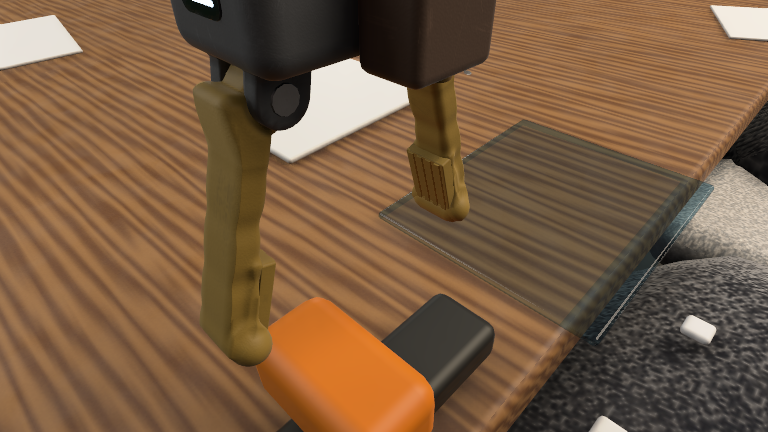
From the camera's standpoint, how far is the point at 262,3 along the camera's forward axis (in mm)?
100

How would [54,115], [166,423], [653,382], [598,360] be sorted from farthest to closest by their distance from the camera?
[54,115], [598,360], [653,382], [166,423]

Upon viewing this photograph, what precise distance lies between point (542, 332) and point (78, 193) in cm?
48.4

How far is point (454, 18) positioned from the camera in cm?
11.2

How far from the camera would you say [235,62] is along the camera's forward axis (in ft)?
0.379

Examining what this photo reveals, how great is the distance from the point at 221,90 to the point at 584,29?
0.913 meters

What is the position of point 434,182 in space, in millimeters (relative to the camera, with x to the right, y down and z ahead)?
(23, -15, 217)

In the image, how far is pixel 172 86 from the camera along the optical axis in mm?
723

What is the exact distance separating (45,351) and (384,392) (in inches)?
11.35

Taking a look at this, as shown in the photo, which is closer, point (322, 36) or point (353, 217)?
point (322, 36)

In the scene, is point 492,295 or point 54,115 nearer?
point 492,295

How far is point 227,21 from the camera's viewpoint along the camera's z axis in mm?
108

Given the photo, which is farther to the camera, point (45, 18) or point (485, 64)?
point (45, 18)

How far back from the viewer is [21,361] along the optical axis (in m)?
0.341

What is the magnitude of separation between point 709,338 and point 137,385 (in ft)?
1.406

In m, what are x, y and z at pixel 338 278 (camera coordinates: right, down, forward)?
(-0.038, 0.053, 0.396)

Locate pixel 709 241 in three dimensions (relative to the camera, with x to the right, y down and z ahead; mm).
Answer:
(396, 31, 574)

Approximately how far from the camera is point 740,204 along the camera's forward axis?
2.024 ft

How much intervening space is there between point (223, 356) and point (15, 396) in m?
0.137

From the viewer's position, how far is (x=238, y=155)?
12.8cm

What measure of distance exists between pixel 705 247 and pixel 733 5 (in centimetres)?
69.0

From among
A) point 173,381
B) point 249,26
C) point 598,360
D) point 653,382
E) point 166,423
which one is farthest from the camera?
point 598,360

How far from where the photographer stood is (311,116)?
613 millimetres
